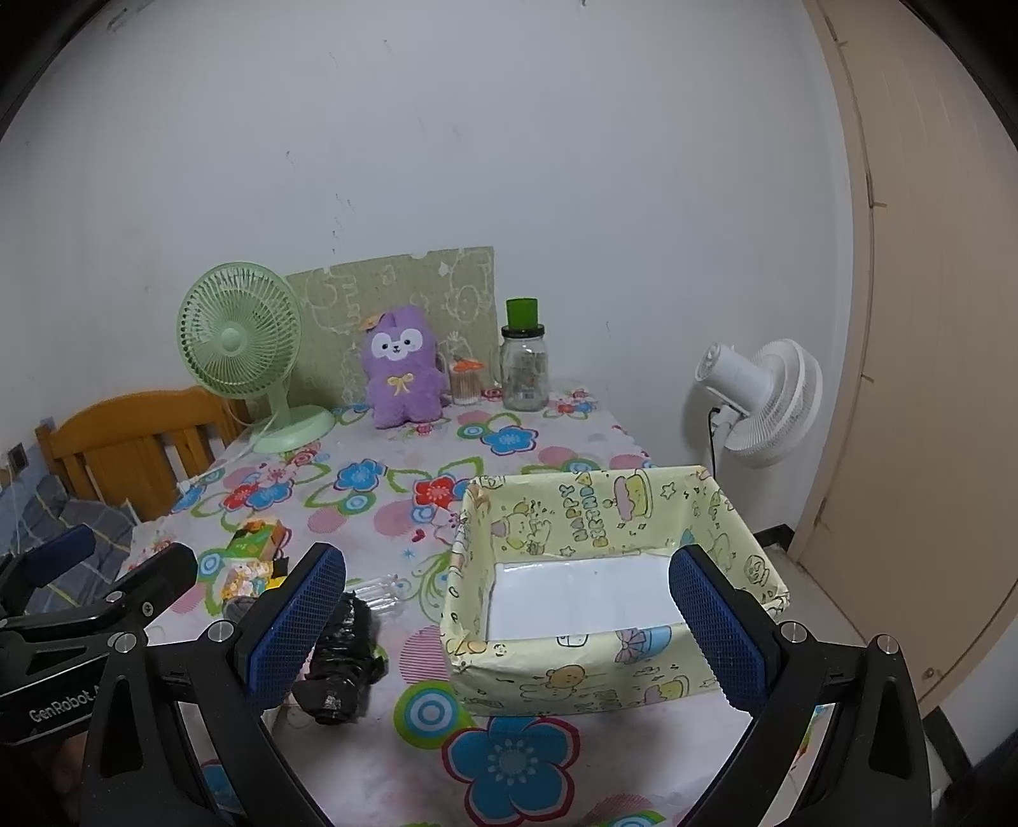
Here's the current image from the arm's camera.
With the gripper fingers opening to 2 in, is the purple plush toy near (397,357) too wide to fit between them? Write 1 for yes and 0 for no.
1

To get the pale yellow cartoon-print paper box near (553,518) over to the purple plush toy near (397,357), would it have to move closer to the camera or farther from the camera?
farther

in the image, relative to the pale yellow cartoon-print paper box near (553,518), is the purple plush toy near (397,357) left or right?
left

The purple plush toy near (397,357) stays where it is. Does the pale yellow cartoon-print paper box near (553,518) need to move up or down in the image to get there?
up

